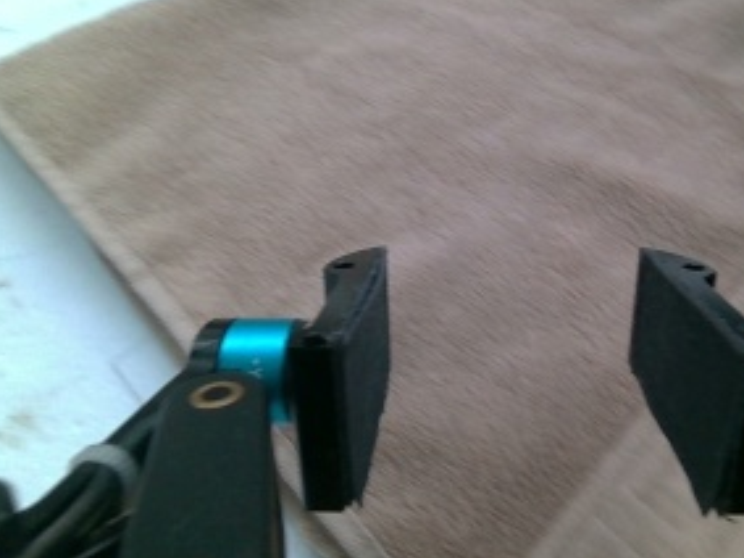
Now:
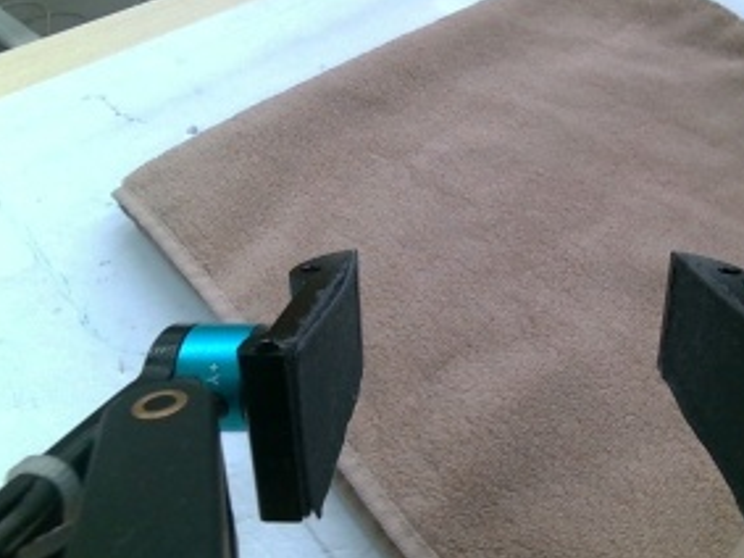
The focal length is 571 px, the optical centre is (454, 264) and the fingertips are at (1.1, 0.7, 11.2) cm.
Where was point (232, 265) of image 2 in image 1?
[90, 159]
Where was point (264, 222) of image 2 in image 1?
[132, 118]
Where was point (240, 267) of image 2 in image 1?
[98, 160]
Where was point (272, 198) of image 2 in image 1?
[143, 95]
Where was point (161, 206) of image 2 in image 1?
[10, 97]
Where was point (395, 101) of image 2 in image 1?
[292, 5]
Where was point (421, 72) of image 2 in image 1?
out of view
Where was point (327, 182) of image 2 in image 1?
[209, 83]
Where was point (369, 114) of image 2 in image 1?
[262, 17]
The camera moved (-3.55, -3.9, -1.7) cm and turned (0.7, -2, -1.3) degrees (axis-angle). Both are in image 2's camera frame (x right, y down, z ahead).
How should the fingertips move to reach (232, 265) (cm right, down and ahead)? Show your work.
In image 1: (90, 159)
Lens distortion: small
Without the rotation = (90, 159) rotated by (-0.7, 2, 1.3) degrees = (121, 161)
Parallax in x = 121 - 232 = -111 px
Pixels from centre = 121 - 454 = -333 px
Depth = (focal length * move right - pixels from centre * move ahead) / parallax = (571 * (-3.55) - (-333) * (-1.7)) / (-111) = (-2027.05 - 566.1) / (-111) = -2593.15 / (-111) = 23.4 cm
Right of the camera = (x - centre x) * depth / focal length = (232 - 454) * 23.4 / 571 = -9.1 cm
Down from the camera = (y - centre y) * depth / focal length = (265 - 264) * 23.4 / 571 = 0.0 cm
From the fingertips = (right, down, depth) - fingertips = (-9.1, 0.0, 23.4) - (1.1, 0.7, 11.2) = (-10.2, -0.7, 12.2) cm
If I closed now, would that point be between the fingertips? no
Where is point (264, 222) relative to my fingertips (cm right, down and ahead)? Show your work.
In image 1: (132, 118)
Lens distortion: small
Without the rotation = (132, 118) rotated by (-0.7, 2, 1.3) degrees = (162, 121)
Parallax in x = 162 - 264 = -102 px
Pixels from centre = 162 - 454 = -292 px
Depth = (focal length * move right - pixels from centre * move ahead) / parallax = (571 * (-3.55) - (-292) * (-1.7)) / (-102) = (-2027.05 - 496.4) / (-102) = -2523.45 / (-102) = 24.7 cm
Right of the camera = (x - centre x) * depth / focal length = (264 - 454) * 24.7 / 571 = -8.2 cm
Down from the camera = (y - centre y) * depth / focal length = (222 - 264) * 24.7 / 571 = -1.8 cm
From the fingertips = (right, down, depth) - fingertips = (-8.2, -1.8, 24.7) - (1.1, 0.7, 11.2) = (-9.3, -2.5, 13.5) cm
If I closed now, would that point be between the fingertips? no
